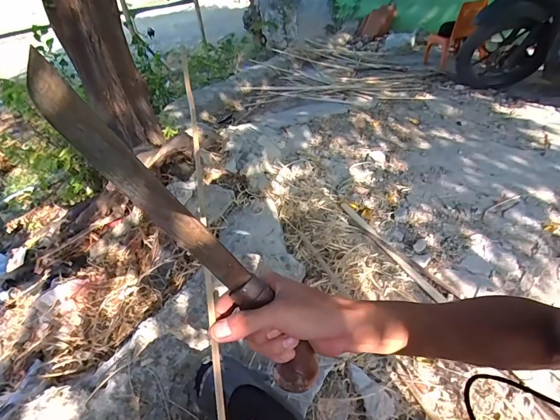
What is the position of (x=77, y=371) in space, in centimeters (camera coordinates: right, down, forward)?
(-57.5, 45.7, 101.6)

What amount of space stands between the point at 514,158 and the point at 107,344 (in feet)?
6.00

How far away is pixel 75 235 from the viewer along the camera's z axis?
1511 mm

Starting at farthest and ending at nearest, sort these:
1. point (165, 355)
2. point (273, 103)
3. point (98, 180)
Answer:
point (273, 103)
point (98, 180)
point (165, 355)

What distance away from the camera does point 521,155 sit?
1.67m

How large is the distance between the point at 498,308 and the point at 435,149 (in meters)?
1.53

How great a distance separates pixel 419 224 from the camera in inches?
54.21

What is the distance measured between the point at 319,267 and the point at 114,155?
91.9cm

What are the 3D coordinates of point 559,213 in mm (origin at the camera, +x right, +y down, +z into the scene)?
(1086, 11, 1392)

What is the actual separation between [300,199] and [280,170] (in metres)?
0.21

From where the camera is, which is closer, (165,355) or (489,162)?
(165,355)

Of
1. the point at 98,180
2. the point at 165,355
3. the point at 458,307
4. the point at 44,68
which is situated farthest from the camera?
the point at 98,180

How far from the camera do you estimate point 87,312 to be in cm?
126.1

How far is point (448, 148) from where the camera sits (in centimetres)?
178.1

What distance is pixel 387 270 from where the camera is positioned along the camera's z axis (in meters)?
1.18

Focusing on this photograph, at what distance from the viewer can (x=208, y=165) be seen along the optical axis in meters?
1.51

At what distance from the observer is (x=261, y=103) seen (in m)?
2.75

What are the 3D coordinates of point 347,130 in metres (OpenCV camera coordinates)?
(0.370, -0.438, 1.960)

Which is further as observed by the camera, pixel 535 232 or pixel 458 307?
pixel 535 232

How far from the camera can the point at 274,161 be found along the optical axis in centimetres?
162.7

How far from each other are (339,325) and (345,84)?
2.56 metres

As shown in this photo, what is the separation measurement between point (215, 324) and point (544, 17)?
2.46m

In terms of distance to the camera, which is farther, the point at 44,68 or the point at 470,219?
the point at 470,219
